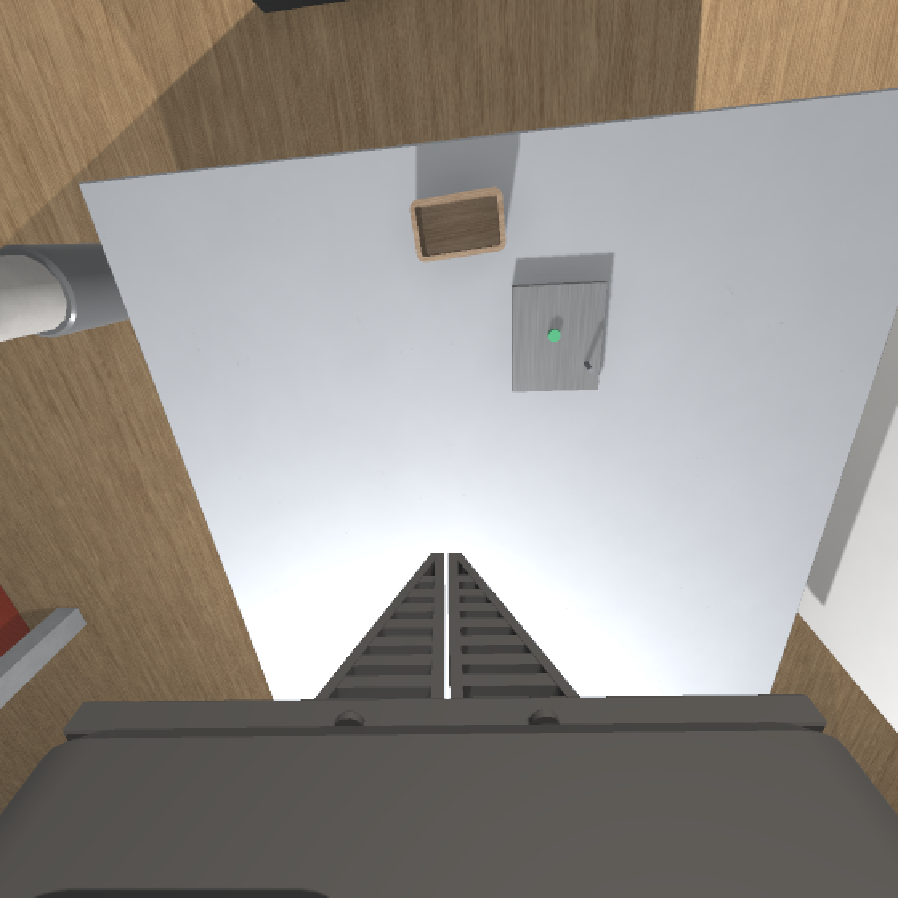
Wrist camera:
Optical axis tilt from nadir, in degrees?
26°

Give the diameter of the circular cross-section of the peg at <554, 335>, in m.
0.012 m

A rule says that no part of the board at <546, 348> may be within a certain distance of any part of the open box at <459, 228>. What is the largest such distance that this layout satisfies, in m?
0.035 m

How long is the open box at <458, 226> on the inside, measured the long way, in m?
0.069 m

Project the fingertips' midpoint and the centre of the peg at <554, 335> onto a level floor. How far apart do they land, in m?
0.078 m

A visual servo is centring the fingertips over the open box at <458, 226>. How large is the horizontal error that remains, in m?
0.096 m

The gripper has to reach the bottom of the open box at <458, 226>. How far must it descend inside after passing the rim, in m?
0.037 m

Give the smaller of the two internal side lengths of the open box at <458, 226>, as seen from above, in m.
0.040 m

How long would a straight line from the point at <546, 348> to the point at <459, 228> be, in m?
0.140 m

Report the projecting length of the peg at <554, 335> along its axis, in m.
0.007 m

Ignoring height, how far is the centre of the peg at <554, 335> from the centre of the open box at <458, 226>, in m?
0.133 m

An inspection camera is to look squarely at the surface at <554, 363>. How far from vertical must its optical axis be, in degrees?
0°

